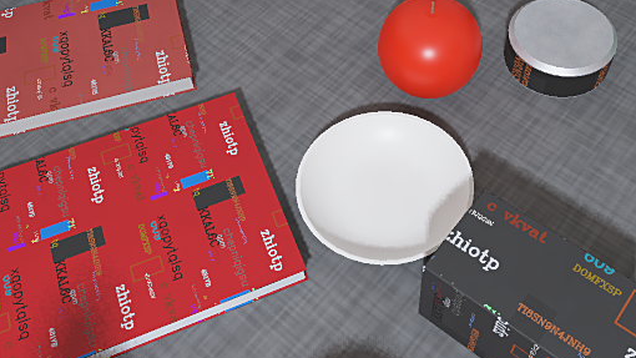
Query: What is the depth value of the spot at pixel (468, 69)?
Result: 20.4 inches
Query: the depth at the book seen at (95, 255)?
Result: 19.4 inches
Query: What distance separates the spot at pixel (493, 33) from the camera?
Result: 23.3 inches
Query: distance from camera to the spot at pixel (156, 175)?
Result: 20.6 inches
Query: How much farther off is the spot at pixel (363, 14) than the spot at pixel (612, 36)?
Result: 3.2 inches
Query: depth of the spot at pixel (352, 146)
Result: 20.9 inches
